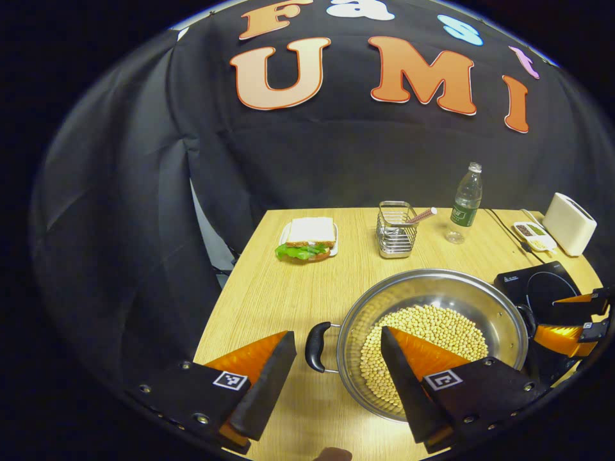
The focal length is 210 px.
Of the two, the small plate at (335, 247) and the light wooden table at (269, 288), the one nearest the camera is the light wooden table.
In the real scene, the light wooden table at (269, 288) and the small plate at (335, 247) are separated by 16.2 cm, point to point.
Along the optical axis, the spot at pixel (202, 187) is offset behind the spot at pixel (437, 180) by 9.8 cm.
The actual distance between the spot at pixel (437, 180) and the spot at pixel (202, 187) is close to 80.1 cm.
